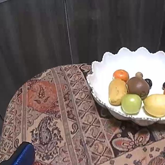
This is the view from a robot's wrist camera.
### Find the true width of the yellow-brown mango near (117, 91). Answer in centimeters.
I'd put it at 4.6 cm.

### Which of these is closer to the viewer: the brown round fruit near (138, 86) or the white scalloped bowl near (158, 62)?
The brown round fruit is closest.

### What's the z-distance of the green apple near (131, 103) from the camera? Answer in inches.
About 14.4 in.

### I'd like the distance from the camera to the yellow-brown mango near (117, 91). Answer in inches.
It's 15.8 in away.

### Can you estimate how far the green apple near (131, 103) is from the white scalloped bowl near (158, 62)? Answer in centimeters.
They're about 20.5 cm apart.

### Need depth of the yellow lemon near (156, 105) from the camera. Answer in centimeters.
Maybe 35.1 cm.

